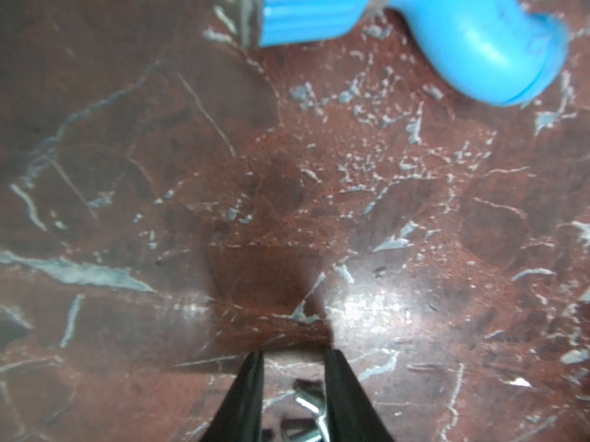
Question: what's the real distance the spot at pixel (246, 161) to the spot at pixel (277, 362)
Roughly is fine.
Answer: 7 centimeters

Question: Determine whether the spot at pixel (263, 88) is located at a distance greater than 10 centimeters from the camera. Yes or no?
Answer: No

Question: depth from camera for the spot at pixel (277, 362)
Roughly is fine.
Answer: 10 centimeters

